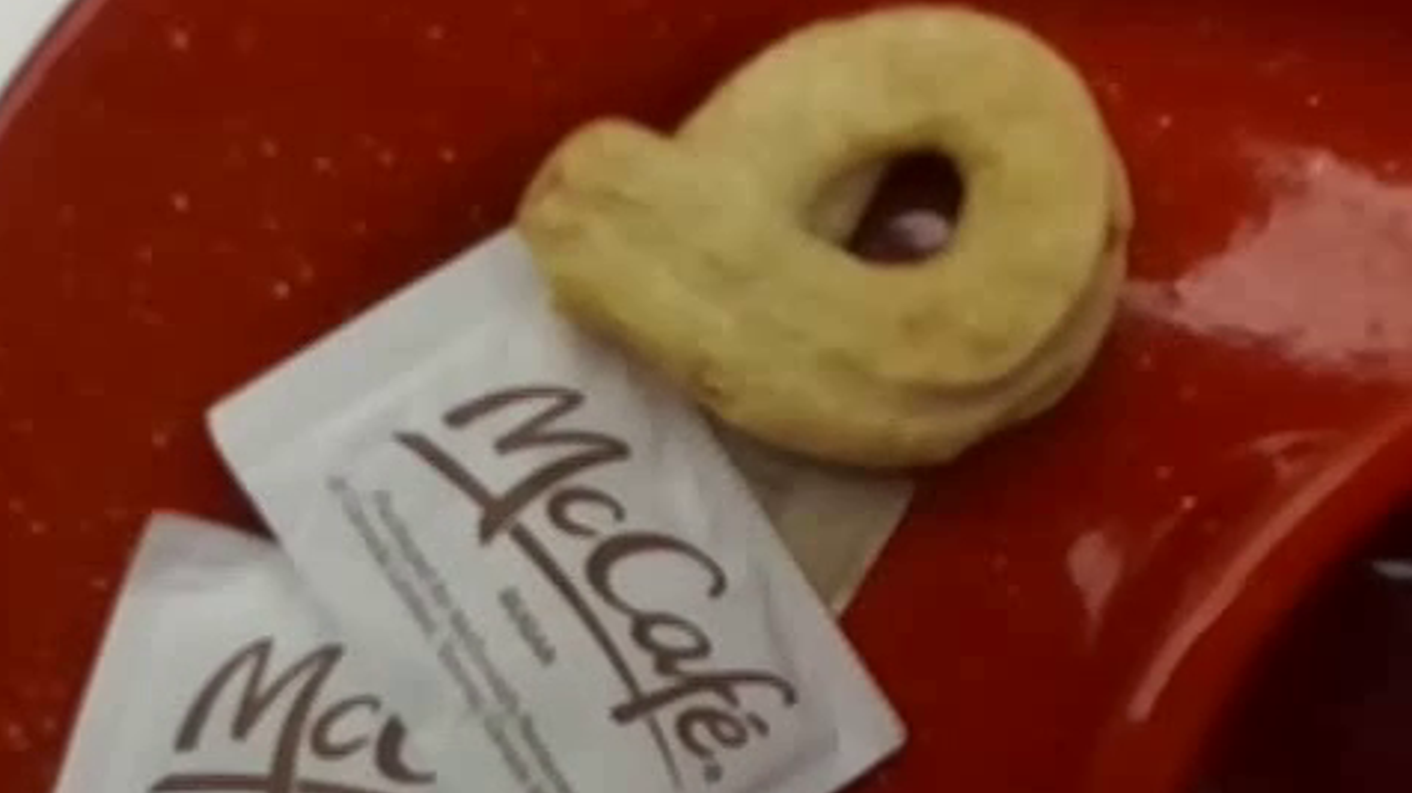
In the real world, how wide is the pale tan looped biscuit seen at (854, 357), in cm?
around 4.7cm
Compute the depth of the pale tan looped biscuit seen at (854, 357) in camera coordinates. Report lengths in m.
around 0.200m
